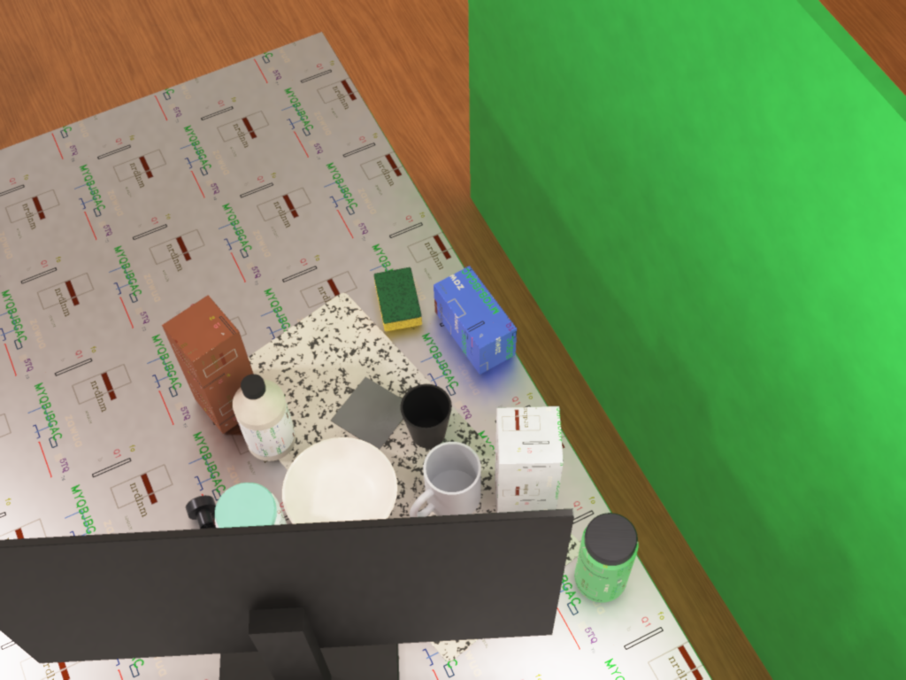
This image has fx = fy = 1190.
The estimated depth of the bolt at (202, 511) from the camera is 1.54m.
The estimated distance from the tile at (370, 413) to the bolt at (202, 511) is 0.26m.
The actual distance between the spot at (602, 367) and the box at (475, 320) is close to 0.69m.
